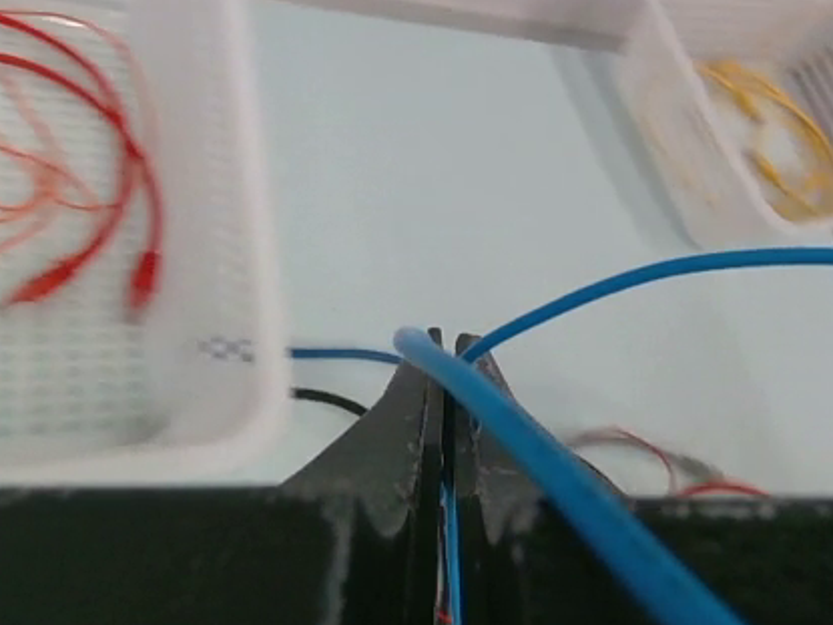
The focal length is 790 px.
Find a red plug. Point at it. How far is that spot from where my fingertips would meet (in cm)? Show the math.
Where the fingertips would meet: at (448, 352), depth ~ 14.9 cm
Red plug: at (141, 288), depth ~ 43.7 cm
Ahead = object depth - fingertip depth = 43.7 - 14.9 = 28.8 cm
Right of the fingertips ~ -17.5 cm
Down from the fingertips ~ -0.2 cm
Distance = sqrt(ahead**2 + right**2 + down**2) = sqrt(28.8**2 + (-17.5)**2 + (-0.2)**2) = 33.7 cm
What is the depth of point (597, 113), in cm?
71.3
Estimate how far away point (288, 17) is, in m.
0.588
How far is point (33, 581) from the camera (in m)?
0.032
